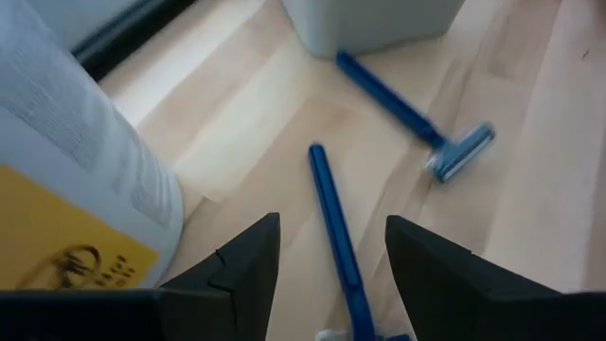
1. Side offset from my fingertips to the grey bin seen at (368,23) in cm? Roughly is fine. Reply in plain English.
3 centimeters right, approximately.
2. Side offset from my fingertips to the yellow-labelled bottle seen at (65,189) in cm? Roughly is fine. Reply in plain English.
8 centimeters left, approximately.
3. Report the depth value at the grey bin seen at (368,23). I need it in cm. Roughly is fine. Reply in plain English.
That's 20 centimeters.
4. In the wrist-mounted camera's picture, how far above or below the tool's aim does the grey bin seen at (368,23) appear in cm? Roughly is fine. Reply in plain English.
8 centimeters up in the tool frame.
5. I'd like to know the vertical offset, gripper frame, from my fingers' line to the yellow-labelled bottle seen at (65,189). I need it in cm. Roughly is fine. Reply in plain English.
Nudge it 2 centimeters up.
